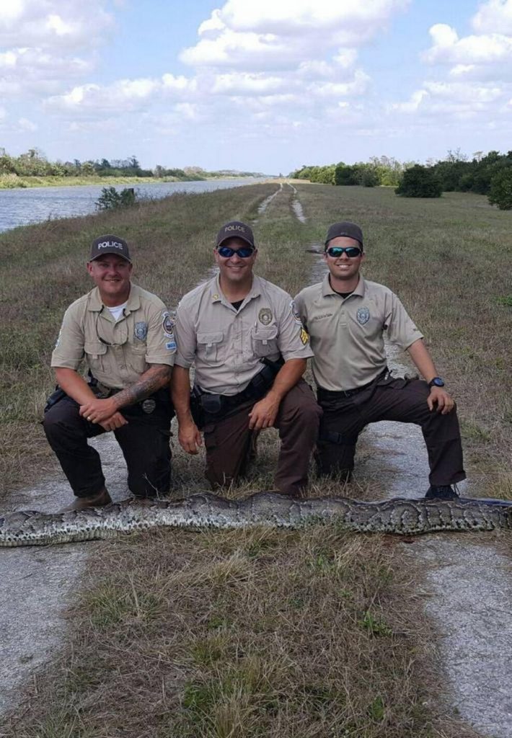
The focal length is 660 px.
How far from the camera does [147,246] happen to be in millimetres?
20188

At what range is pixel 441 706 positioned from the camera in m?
2.90

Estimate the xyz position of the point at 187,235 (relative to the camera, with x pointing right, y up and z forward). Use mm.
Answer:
(-2438, 4736, 23516)

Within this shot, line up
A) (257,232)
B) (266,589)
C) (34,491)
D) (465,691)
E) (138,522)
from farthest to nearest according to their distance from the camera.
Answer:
1. (257,232)
2. (34,491)
3. (138,522)
4. (266,589)
5. (465,691)

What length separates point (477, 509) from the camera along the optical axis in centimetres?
456

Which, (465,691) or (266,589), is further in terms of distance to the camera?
(266,589)

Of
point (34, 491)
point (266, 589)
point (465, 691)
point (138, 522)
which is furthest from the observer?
point (34, 491)

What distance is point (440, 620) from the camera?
3.53 m

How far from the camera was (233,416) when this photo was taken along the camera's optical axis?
17.1 ft

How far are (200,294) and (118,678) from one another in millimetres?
2939

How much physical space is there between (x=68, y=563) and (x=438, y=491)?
267 cm

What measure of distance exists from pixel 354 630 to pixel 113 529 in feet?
6.36

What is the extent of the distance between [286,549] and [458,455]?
1.58 metres

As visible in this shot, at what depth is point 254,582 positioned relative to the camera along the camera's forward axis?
3.74 m

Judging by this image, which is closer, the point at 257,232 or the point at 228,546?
the point at 228,546

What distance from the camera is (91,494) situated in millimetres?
5070

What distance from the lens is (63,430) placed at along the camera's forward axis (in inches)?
191

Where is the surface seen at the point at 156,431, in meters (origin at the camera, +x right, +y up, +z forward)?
(-0.78, -0.49, 5.19)

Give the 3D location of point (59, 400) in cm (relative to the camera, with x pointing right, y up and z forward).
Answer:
(-148, -24, 501)

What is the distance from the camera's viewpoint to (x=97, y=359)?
504 cm

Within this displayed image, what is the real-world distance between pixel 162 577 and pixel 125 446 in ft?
5.11

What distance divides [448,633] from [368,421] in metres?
2.09

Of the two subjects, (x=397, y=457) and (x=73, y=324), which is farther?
(x=397, y=457)
